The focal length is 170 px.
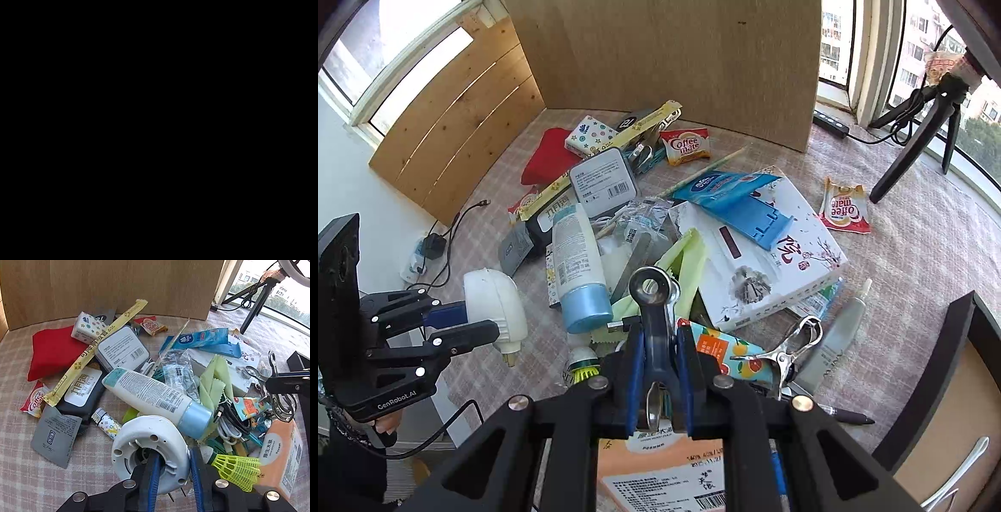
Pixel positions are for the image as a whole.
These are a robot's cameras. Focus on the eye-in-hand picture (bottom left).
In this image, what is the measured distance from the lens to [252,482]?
0.469ft

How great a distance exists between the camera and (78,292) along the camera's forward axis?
1.016 ft

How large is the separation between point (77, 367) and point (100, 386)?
0.046 m

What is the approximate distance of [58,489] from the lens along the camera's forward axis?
0.169 m

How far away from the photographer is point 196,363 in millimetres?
256

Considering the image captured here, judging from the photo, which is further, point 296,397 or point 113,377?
point 296,397

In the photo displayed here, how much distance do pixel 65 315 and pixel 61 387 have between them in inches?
9.15

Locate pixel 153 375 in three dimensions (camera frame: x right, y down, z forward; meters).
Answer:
(-0.002, -0.015, 0.245)

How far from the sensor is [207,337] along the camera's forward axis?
0.875 ft

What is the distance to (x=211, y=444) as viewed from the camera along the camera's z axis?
21.0 cm

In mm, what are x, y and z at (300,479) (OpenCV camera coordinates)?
(275, 172, 191)

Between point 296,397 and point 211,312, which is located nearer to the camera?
point 296,397

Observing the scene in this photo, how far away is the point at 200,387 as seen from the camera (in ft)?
0.772

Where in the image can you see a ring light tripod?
(256, 304)

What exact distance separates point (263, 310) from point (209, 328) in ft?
1.048

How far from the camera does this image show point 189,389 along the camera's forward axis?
22.8cm

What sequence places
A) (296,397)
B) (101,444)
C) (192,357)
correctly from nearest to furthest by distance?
(101,444) → (192,357) → (296,397)

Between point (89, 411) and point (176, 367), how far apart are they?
5.43 inches

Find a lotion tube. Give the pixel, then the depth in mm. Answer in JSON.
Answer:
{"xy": [151, 397], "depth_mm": 190}
